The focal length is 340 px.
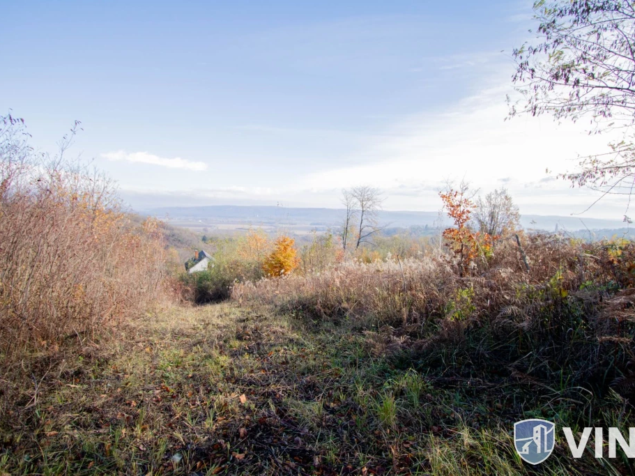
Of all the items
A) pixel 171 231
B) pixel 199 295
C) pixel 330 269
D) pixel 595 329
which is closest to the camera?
pixel 595 329

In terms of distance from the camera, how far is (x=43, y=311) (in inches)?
169

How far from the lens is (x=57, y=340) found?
14.4 feet

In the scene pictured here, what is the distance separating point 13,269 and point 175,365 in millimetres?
2093

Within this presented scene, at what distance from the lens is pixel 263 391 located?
3638 millimetres

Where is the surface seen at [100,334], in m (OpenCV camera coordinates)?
(-3.06, 1.37, 4.94)

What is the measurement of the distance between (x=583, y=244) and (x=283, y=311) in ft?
16.3

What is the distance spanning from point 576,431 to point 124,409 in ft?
12.7

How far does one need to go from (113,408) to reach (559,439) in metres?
3.85

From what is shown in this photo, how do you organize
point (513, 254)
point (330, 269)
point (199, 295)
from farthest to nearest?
point (199, 295)
point (330, 269)
point (513, 254)

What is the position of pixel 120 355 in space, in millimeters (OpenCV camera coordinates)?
(-2560, 1535, 4533)

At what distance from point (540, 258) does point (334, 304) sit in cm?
337

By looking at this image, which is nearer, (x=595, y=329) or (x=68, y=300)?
(x=595, y=329)

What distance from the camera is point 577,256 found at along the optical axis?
436 centimetres

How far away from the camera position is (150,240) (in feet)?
33.9

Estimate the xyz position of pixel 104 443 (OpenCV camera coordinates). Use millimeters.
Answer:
(-1752, 1695, 2873)

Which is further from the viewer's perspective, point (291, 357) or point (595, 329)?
point (291, 357)

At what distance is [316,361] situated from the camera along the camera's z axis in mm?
4298

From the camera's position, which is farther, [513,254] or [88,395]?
[513,254]

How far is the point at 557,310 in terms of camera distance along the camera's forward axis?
3471 mm

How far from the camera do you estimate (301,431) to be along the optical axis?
2.95 m

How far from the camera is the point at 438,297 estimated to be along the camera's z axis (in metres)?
4.84

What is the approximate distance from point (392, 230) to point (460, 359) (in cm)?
4797
